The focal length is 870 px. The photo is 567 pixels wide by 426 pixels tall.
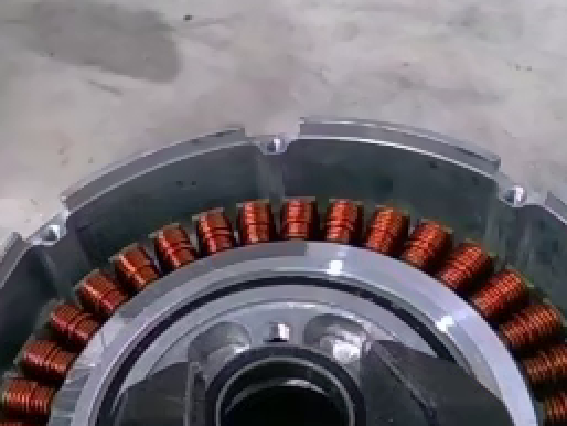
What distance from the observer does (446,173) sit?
12.3 centimetres

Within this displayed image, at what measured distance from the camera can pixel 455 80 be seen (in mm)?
172

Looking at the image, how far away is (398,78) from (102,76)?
60 mm

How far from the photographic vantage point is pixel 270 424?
0.105 m

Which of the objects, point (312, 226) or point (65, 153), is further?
point (65, 153)

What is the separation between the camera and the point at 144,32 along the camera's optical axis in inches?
7.44

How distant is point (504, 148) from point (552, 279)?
0.046 metres

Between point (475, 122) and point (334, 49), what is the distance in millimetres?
34

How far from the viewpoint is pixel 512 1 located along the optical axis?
184mm

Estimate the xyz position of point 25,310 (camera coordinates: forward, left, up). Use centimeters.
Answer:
(12.2, 3.7, -1.4)

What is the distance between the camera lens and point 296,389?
10.5cm

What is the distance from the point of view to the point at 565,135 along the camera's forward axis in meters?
0.161

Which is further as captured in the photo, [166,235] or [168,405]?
[166,235]

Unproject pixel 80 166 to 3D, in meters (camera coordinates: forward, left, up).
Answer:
(0.166, 0.039, 0.009)

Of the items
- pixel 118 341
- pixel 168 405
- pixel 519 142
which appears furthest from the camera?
pixel 519 142

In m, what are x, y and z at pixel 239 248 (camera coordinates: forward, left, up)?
(0.118, 0.006, -0.005)

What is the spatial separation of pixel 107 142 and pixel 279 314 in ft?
0.240

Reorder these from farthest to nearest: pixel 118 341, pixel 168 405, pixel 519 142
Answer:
1. pixel 519 142
2. pixel 118 341
3. pixel 168 405

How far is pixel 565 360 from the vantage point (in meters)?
0.108

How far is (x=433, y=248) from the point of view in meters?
0.119

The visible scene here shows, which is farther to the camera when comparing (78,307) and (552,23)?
(552,23)

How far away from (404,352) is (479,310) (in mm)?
20
